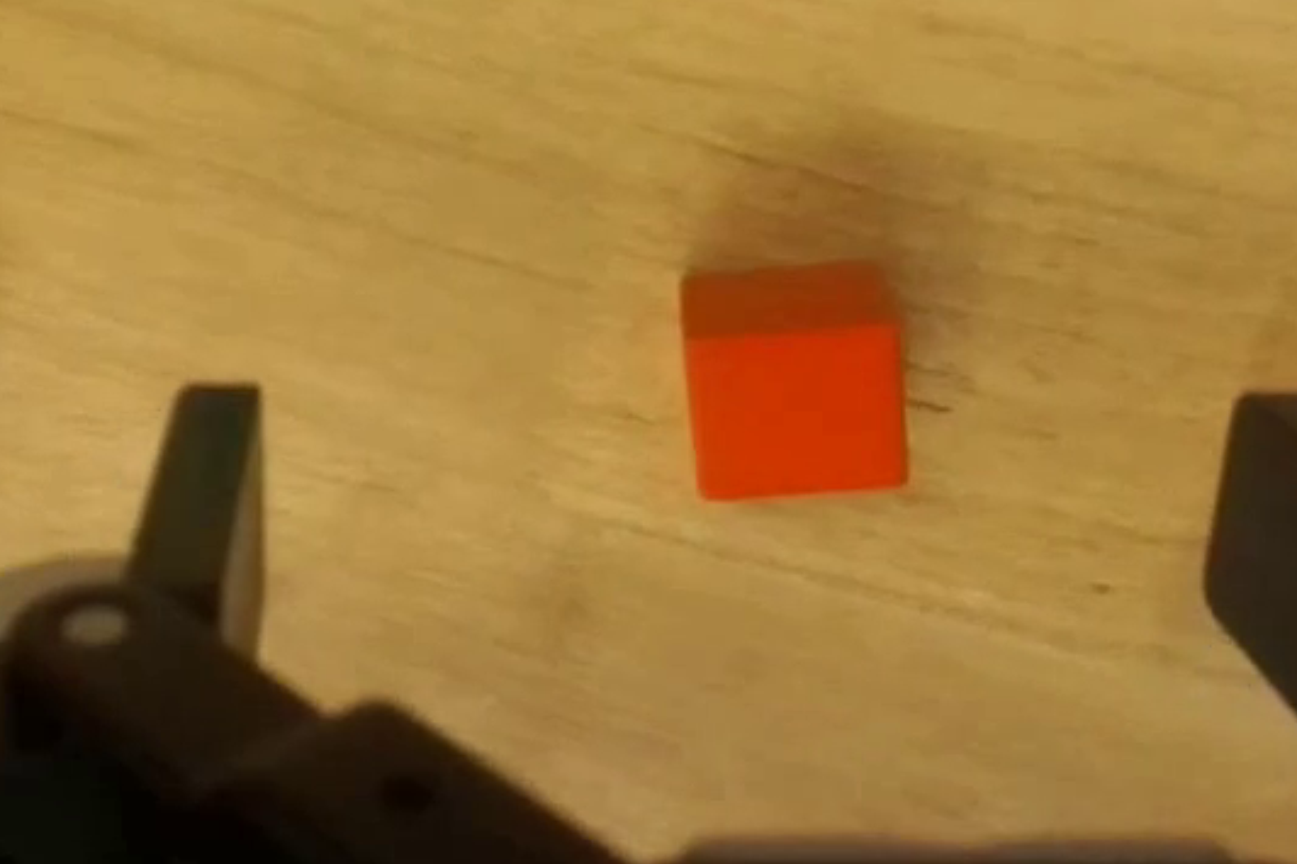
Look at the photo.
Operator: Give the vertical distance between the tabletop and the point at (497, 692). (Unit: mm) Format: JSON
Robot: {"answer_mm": 0}
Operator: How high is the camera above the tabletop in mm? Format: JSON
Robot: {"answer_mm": 296}
